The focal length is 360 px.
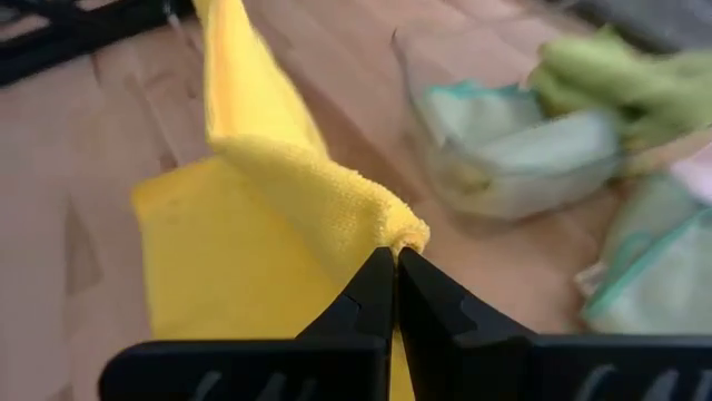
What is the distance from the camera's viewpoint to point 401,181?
13.31 inches

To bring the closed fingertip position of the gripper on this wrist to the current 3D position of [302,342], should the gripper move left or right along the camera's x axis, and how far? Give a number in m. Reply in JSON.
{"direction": "left", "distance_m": 0.017}

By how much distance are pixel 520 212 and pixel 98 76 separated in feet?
1.701

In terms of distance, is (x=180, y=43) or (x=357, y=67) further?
(x=180, y=43)

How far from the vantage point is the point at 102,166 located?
1.220ft

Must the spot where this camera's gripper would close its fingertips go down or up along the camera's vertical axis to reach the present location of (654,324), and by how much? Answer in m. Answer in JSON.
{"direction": "down", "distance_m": 0.059}

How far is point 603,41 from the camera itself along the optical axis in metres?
0.321

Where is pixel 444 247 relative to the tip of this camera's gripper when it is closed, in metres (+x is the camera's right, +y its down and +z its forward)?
(0.057, 0.019, 0.190)

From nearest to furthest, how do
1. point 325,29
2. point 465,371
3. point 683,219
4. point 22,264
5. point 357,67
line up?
point 465,371 → point 683,219 → point 22,264 → point 357,67 → point 325,29

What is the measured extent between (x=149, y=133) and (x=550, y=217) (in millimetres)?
413

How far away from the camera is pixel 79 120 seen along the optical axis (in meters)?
0.412

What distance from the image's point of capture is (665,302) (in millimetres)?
233

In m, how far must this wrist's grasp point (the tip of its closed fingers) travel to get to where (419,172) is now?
0.242

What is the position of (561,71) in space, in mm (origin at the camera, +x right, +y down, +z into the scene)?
(175, -115, 316)

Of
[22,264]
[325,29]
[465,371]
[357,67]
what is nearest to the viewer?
[465,371]

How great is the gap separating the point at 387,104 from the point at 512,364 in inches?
14.79

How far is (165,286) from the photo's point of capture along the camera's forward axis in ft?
0.942

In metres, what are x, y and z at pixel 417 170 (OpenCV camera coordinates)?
(0.052, -0.029, 0.343)

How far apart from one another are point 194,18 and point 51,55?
0.185 metres

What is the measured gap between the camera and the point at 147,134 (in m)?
0.394

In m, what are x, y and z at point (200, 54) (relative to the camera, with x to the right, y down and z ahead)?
(-0.210, -0.192, 0.465)

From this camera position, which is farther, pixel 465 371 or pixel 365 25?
pixel 365 25

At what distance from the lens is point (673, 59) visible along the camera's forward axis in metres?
0.281

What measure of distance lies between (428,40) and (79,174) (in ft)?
1.376

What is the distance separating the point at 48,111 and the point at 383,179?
1.349 feet

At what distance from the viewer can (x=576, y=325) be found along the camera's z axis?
260 millimetres

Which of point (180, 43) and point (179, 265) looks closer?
point (179, 265)
